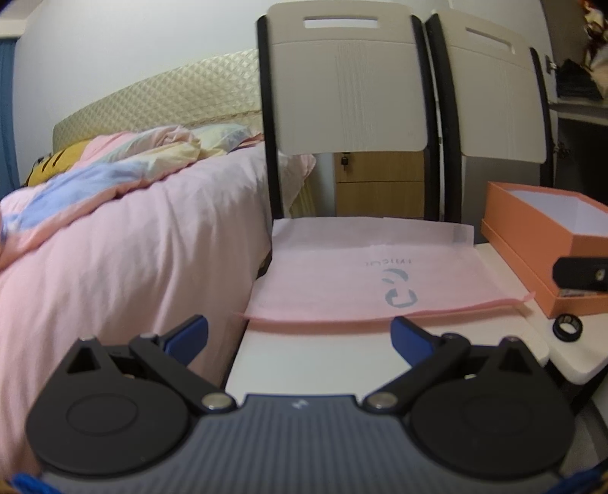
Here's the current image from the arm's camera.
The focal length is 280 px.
**Estimate the distance between the camera and point <196, 123>.
A: 2806 millimeters B: 1242 millimeters C: 826 millimeters D: 1867 millimeters**
B

**Depth check: which is nearer the camera, point <87, 169> or point <417, 70>?
A: point <87, 169> B: point <417, 70>**
A

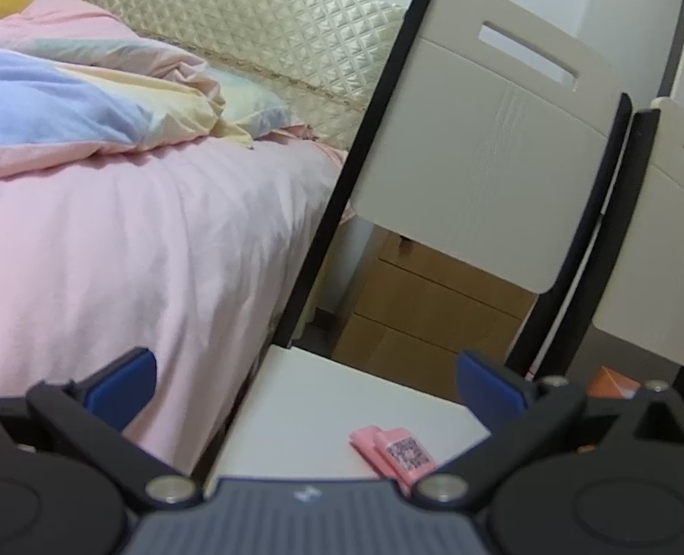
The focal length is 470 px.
**Estimate the distance between the camera and point <442, 298>.
A: 398 millimeters B: 1850 millimeters C: 664 millimeters D: 1108 millimeters**
D

**Depth check: which is nearer the camera, point <317, 258> or point <654, 408>?
A: point <317, 258> B: point <654, 408>**
B

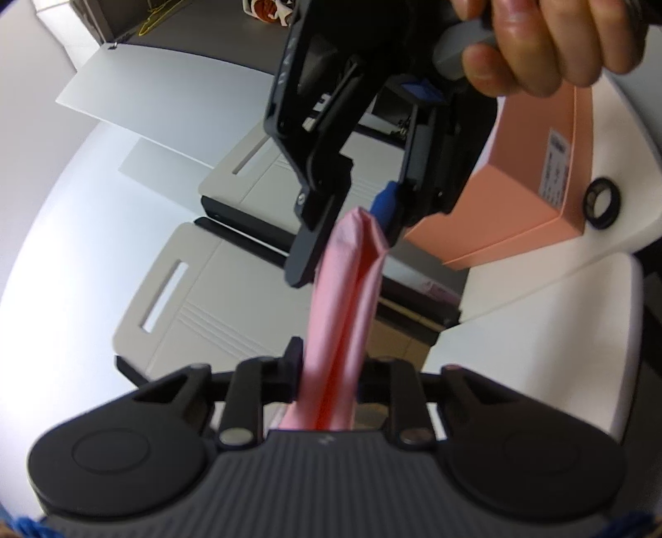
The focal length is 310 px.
**Estimate the distance between the camera and point <413, 64>.
A: 69 millimeters B: 237 millimeters C: 157 millimeters D: 104 millimeters**
D

**Depth check: which is nearer the camera, point <545, 171> or point <195, 264>?
A: point <195, 264> B: point <545, 171>**
B

